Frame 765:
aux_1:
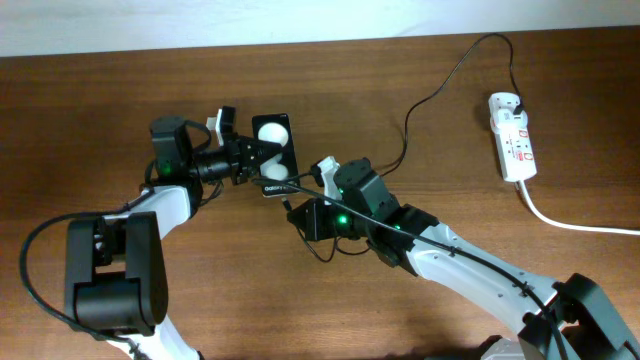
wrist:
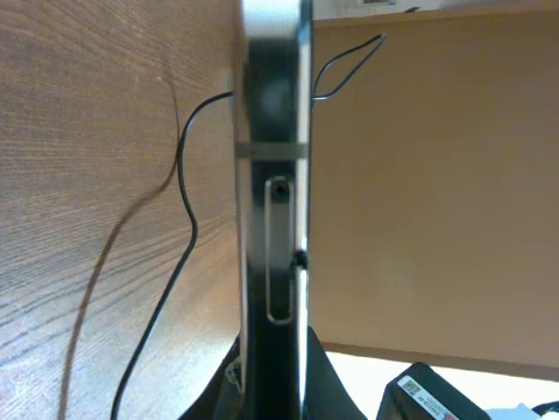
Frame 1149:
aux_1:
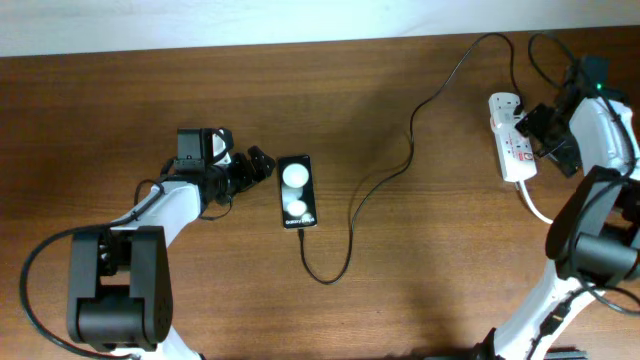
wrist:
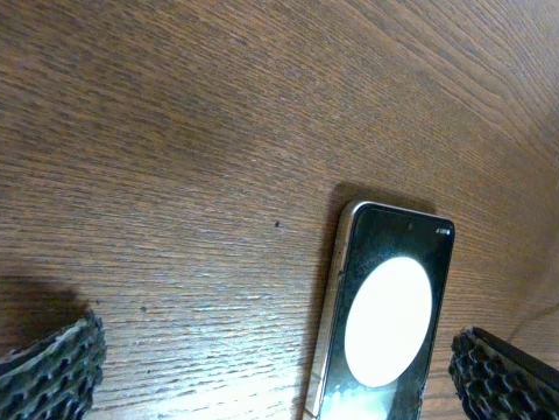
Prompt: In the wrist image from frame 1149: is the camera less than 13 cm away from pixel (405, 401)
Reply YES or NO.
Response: NO

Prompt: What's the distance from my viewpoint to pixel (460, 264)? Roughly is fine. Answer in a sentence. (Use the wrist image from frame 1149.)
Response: The camera is separated from pixel (460, 264) by 20 cm.

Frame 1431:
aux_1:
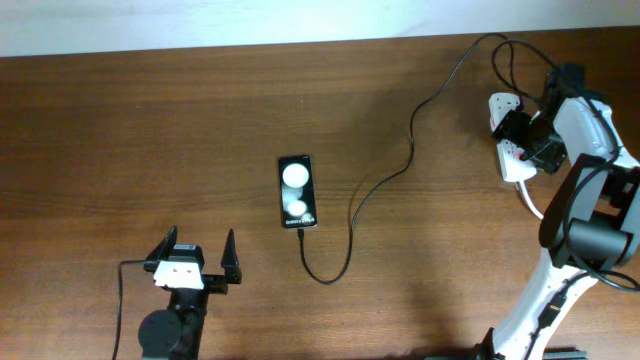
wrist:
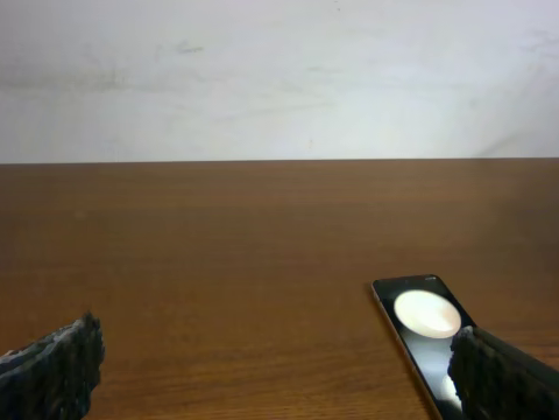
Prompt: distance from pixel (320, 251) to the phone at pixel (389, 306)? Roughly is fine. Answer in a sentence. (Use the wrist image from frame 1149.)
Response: distance from pixel (320, 251) to the phone at pixel (389, 306) is roughly 4 cm

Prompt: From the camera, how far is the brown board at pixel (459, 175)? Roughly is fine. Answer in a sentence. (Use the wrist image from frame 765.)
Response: Measured from the camera, the brown board at pixel (459, 175) is 83 cm away.

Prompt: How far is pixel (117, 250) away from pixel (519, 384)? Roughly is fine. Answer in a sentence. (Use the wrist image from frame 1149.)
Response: The vector from pixel (117, 250) to pixel (519, 384) has a length of 10 cm.

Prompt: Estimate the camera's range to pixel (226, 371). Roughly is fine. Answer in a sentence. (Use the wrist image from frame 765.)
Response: The camera is separated from pixel (226, 371) by 7 cm.

